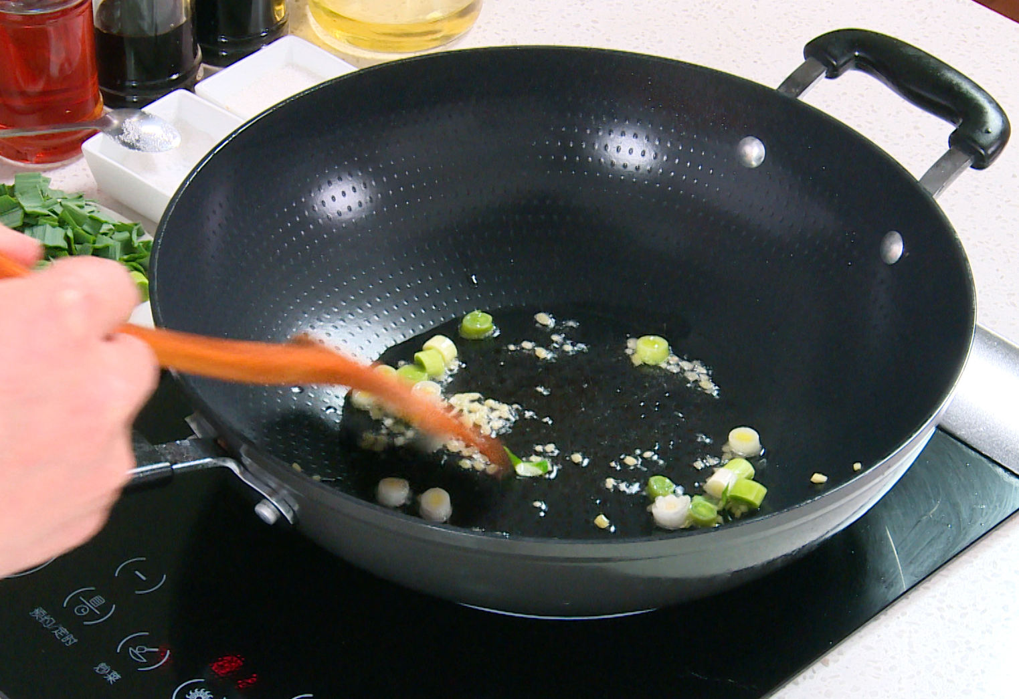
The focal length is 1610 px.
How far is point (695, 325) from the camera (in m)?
0.676
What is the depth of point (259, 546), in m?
0.566
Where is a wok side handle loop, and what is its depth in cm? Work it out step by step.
Pixel: (919, 87)
Endpoints: (825, 34), (1007, 138)
Size in pixels = √((1007 − 825)² + (138 − 34)²) = 210 px
Physical size ≈ 8.2 cm
Depth = focal length × physical size ÷ size in pixels = 1610 × 8.2 ÷ 210 = 62.9 cm
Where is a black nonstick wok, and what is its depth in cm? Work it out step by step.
Pixel: (598, 256)
Endpoints: (158, 317), (971, 292)
Size in pixels = √((971 − 158)² + (317 − 292)²) = 813 px
Physical size ≈ 33.1 cm
Depth = focal length × physical size ÷ size in pixels = 1610 × 33.1 ÷ 813 = 65.5 cm
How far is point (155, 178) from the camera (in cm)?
67.5
